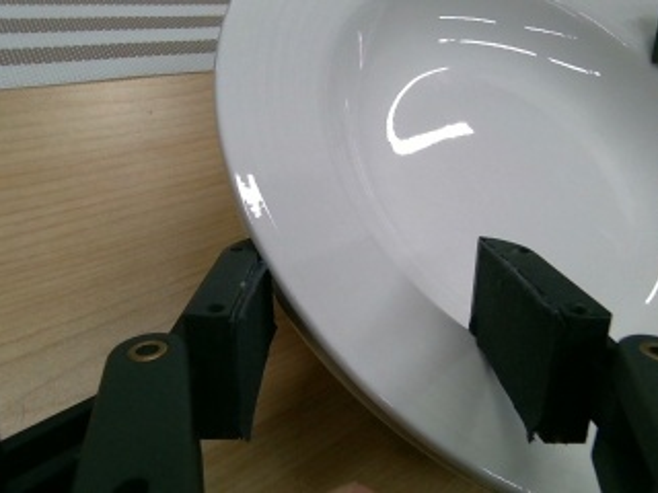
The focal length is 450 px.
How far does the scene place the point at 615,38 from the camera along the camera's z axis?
0.179m

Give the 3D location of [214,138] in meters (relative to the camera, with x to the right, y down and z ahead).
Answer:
(-0.047, -0.045, 0.187)

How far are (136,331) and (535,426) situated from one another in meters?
0.107

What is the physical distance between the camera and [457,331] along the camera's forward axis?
3.61 inches

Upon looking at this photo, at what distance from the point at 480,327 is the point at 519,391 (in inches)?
0.66

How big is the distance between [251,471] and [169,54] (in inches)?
7.29

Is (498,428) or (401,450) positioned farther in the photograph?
(401,450)

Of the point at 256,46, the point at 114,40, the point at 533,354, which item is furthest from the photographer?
the point at 114,40

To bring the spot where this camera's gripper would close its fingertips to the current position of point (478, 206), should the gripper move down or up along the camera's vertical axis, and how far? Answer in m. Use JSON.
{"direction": "up", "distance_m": 0.022}

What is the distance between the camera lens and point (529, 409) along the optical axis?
7.2 centimetres

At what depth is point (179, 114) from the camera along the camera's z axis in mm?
190

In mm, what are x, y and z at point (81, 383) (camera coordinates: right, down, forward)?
(-65, 36, 118)

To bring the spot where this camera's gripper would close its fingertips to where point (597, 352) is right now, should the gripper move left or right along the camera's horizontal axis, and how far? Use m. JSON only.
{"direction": "right", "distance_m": 0.028}

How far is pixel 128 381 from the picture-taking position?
0.196 ft

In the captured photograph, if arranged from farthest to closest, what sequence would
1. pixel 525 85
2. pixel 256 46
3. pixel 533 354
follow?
pixel 525 85 > pixel 256 46 > pixel 533 354

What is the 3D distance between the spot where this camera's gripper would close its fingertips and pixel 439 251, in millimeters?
37

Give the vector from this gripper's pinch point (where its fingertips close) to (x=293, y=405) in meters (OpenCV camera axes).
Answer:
(-0.022, 0.039, 0.017)

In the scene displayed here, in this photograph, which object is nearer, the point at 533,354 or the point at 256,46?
the point at 533,354

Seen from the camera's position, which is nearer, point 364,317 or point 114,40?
point 364,317

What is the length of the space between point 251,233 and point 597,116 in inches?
6.58

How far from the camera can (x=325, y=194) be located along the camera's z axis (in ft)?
0.321

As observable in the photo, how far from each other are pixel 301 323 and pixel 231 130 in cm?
4.4

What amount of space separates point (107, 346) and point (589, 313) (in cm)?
11.9

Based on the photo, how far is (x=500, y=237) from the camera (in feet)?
0.518

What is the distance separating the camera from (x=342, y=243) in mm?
94

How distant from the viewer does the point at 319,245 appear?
0.299 ft

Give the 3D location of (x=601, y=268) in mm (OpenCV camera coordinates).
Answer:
(101, 8, 163)
